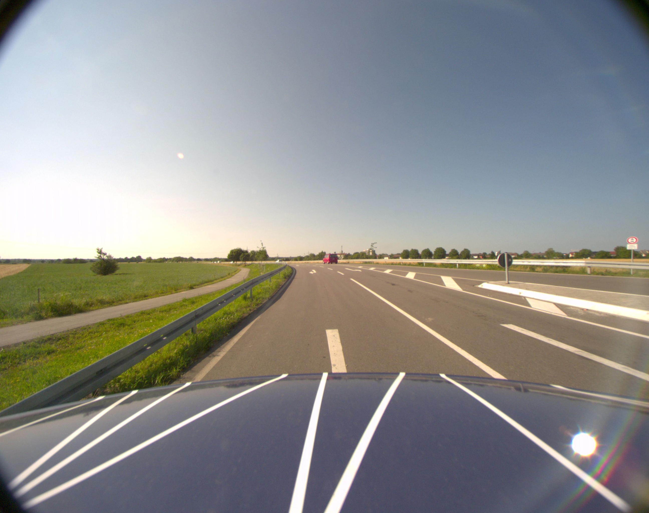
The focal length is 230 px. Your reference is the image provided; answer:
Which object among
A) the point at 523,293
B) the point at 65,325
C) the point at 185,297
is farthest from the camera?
the point at 185,297

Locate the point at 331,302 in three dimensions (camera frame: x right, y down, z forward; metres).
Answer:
(0.21, 1.55, 8.18)

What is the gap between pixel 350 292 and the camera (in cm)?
991

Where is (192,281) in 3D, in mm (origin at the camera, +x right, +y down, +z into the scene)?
(-16183, 2791, 27737)

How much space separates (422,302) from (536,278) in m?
9.28

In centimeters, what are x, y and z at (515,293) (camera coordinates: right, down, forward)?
(661, 119, 794)

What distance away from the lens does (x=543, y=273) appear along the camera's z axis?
14.0 metres

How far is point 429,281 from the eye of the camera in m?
12.3

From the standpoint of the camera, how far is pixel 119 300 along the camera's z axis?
48.1 ft

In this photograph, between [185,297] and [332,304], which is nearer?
[332,304]

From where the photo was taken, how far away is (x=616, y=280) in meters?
10.5

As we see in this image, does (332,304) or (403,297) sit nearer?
(332,304)

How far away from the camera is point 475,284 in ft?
35.7

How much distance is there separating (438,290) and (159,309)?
44.6ft

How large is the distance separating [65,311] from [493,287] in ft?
63.0

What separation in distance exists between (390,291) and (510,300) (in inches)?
163

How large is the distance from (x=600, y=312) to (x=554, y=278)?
8.70 meters

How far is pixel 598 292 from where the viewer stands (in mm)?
8072

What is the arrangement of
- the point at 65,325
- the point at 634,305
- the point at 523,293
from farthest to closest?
the point at 65,325 → the point at 523,293 → the point at 634,305

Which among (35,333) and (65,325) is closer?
(35,333)

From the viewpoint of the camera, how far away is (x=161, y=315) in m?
10.7

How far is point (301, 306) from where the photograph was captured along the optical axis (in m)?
7.69

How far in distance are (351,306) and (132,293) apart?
63.8 ft
